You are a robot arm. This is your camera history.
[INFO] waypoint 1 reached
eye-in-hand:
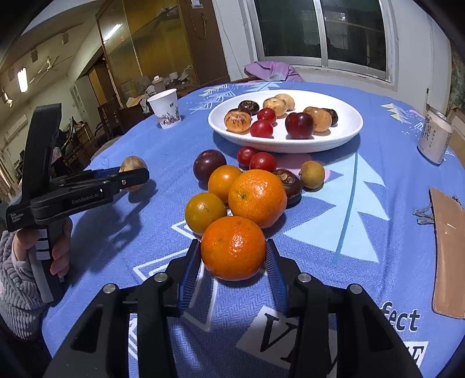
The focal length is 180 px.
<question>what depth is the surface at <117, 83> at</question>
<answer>136.5 cm.</answer>
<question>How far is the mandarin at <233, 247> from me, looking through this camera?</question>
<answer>10.2 cm.</answer>
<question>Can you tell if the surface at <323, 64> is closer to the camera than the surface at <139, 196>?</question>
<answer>No.</answer>
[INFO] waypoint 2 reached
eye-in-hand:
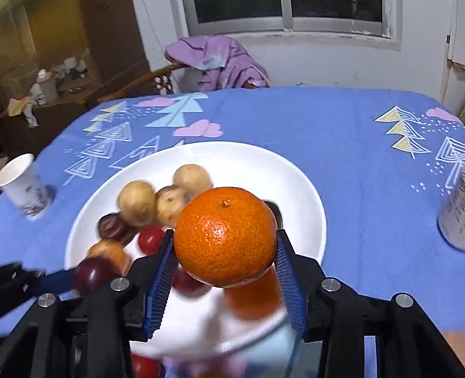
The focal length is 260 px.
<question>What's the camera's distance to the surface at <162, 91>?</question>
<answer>113.1 cm.</answer>
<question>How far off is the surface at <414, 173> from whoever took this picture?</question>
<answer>27.8 cm.</answer>
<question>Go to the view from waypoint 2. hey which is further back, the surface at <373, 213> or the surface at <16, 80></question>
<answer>The surface at <16, 80>.</answer>
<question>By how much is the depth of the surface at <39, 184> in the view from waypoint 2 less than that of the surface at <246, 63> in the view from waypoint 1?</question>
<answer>86.9 cm.</answer>
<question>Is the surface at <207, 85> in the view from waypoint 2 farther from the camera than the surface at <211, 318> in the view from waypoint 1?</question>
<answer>Yes.</answer>
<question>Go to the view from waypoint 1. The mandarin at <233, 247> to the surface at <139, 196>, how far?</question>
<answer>17.6 cm.</answer>
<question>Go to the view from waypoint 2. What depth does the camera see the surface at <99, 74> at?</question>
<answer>99.8 cm.</answer>
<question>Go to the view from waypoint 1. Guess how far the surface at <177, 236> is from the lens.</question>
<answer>16.5 cm.</answer>
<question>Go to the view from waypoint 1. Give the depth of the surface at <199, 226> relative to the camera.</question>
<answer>14.2 cm.</answer>
